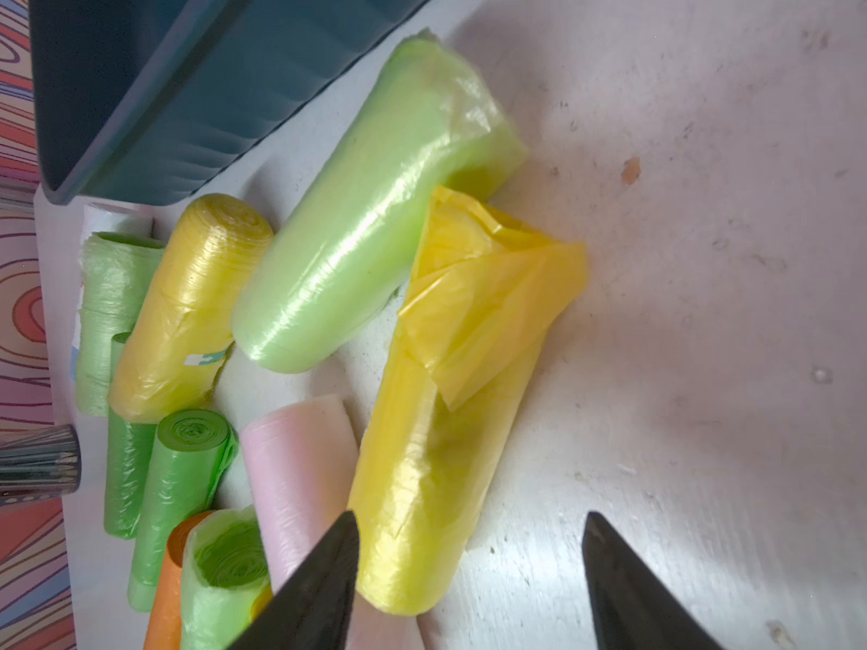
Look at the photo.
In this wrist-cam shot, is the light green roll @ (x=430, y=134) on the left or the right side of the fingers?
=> left
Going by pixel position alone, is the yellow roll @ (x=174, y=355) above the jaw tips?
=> yes
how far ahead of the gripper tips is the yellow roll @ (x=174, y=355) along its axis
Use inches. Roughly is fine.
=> 5 in
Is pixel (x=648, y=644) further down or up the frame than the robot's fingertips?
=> down
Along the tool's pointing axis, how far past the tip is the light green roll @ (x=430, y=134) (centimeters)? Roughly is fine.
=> 7 cm
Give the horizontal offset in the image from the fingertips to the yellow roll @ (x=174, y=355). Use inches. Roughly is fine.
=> 7 in to the left
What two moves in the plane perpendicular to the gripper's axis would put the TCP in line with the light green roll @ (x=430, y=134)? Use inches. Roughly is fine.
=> 1 in to the left, 3 in up
